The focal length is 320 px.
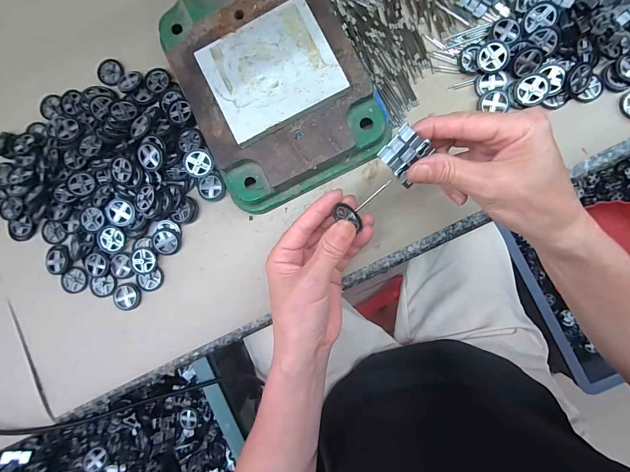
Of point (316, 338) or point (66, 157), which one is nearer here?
point (316, 338)

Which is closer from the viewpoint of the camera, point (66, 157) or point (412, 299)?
point (66, 157)

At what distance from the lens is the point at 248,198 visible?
0.30 m

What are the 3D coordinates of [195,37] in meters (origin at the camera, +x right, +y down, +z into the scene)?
(-0.109, -0.182, 0.294)

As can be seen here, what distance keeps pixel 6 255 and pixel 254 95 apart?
0.32 meters

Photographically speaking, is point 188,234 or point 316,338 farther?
point 188,234

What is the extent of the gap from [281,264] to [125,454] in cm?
35.0

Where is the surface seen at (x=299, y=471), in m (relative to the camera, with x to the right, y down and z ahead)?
(-0.013, 0.205, 0.279)

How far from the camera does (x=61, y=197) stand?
32.5 centimetres

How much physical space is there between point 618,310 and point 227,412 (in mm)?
398

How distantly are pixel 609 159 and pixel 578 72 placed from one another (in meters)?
0.08

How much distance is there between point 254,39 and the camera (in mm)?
277

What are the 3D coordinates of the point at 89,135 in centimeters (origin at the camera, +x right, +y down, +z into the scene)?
(-22.8, -10.2, 32.5)

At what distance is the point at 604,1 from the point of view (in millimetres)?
275

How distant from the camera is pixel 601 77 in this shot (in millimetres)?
293

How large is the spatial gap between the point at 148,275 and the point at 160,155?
0.398ft

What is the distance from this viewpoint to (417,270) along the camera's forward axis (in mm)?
535

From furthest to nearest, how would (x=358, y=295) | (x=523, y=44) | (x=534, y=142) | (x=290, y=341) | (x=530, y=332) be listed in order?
(x=358, y=295)
(x=530, y=332)
(x=523, y=44)
(x=290, y=341)
(x=534, y=142)

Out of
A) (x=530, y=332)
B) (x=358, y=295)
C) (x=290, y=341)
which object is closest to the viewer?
(x=290, y=341)

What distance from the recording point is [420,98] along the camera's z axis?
1.029 feet

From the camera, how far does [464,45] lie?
0.31m

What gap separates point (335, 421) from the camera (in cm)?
37.9

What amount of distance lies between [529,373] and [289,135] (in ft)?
1.35
